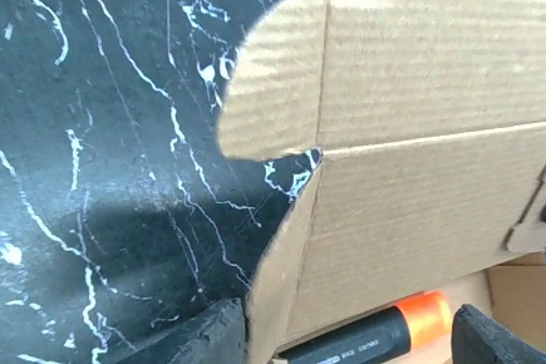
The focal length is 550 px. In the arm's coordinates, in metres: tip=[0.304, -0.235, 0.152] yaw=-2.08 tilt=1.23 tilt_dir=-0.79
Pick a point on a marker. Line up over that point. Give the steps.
Marker: at (406, 325)
Where the gripper would land: (267, 327)
Offset right in the image: about 0.119 m
Offset up in the image: about 0.015 m
Image right, in the arm's axes = (cos(yaw), sin(yaw)) = (cos(-2.08), sin(-2.08)) = (-0.487, -0.873)
Image up, in the arm's axes = (-sin(yaw), cos(yaw)) = (0.873, -0.487)
Move = offset right * image right + offset up * image up = 0.119 * (-0.487, -0.873) + 0.015 * (0.873, -0.487) = (-0.045, -0.111) m
Goal = tip + move = (0.304, -0.235) + (-0.045, -0.111) = (0.259, -0.346) m
Length of the move = sqrt((-0.045)^2 + (-0.111)^2) = 0.120 m
Lined up to begin with (within 0.02 m)? 0.120 >= 0.02, so no
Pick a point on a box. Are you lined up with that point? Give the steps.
Box: at (458, 87)
Where the gripper would land: (267, 327)
Offset right in the image: about 0.038 m
Offset up in the image: about 0.078 m
Image right, in the arm's axes = (cos(yaw), sin(yaw)) = (cos(-2.08), sin(-2.08)) = (-0.487, -0.873)
Image up, in the arm's axes = (-sin(yaw), cos(yaw)) = (0.873, -0.487)
Move = offset right * image right + offset up * image up = 0.038 * (-0.487, -0.873) + 0.078 * (0.873, -0.487) = (0.050, -0.071) m
Goal = tip + move = (0.304, -0.235) + (0.050, -0.071) = (0.354, -0.306) m
Length of the move = sqrt(0.050^2 + (-0.071)^2) = 0.087 m
Lined up (within 0.02 m)? 0.087 >= 0.02, so no
